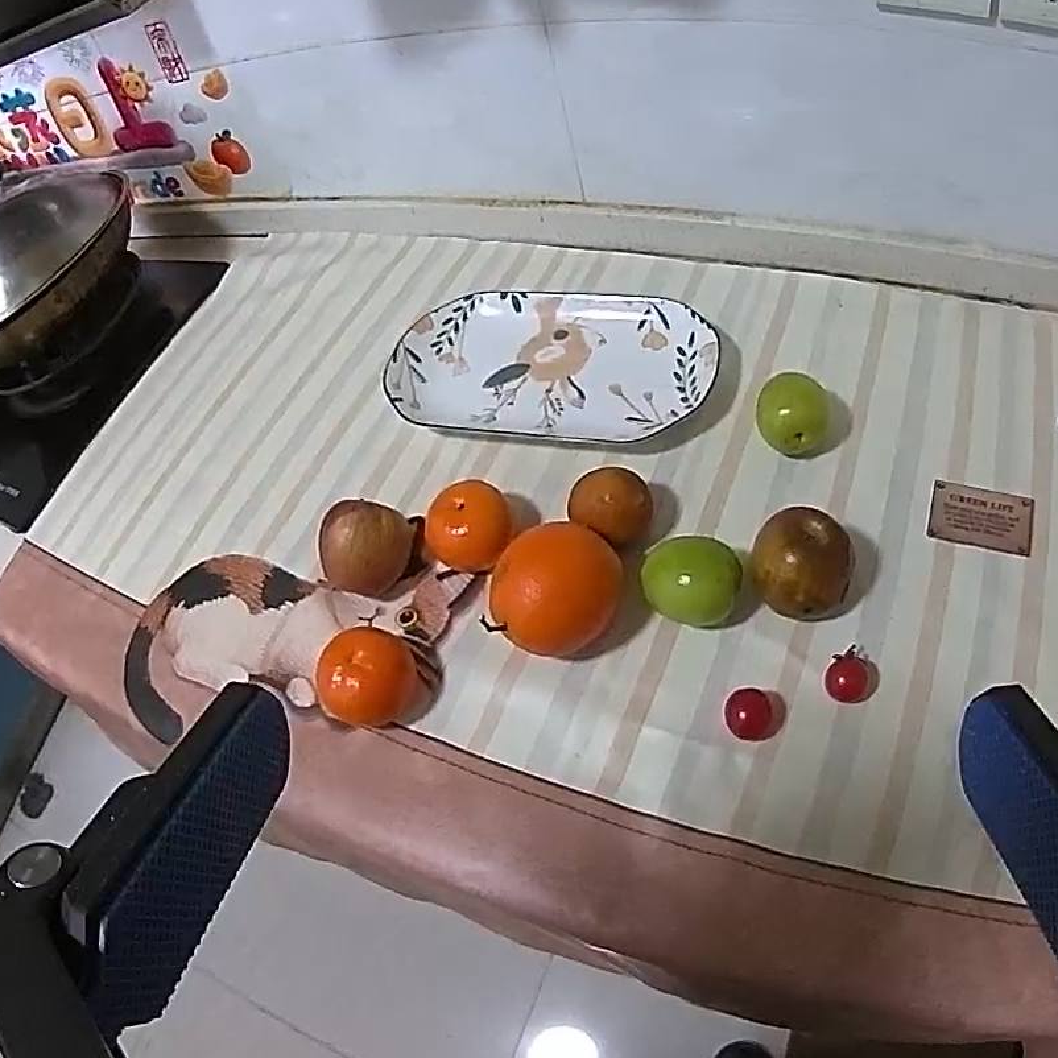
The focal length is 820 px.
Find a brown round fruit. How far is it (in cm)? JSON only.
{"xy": [802, 562], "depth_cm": 46.1}
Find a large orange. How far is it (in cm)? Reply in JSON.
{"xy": [558, 589], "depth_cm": 46.5}
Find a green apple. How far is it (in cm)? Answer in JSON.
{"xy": [690, 582], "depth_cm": 47.5}
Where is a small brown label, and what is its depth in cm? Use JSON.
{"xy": [980, 513], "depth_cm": 51.9}
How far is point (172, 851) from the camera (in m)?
0.08
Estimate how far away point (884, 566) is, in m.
0.51
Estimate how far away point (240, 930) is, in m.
1.08
